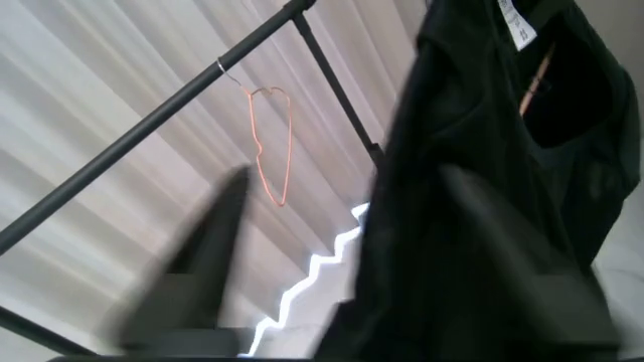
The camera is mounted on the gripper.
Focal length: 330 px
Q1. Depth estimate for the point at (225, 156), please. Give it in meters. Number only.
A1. 1.295

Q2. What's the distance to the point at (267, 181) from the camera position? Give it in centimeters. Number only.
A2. 143.1

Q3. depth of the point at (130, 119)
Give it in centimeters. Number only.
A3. 102.6

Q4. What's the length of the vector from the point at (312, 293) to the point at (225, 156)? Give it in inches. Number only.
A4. 29.2

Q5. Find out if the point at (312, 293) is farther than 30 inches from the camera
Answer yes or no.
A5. Yes

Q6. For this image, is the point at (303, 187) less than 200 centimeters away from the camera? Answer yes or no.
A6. Yes

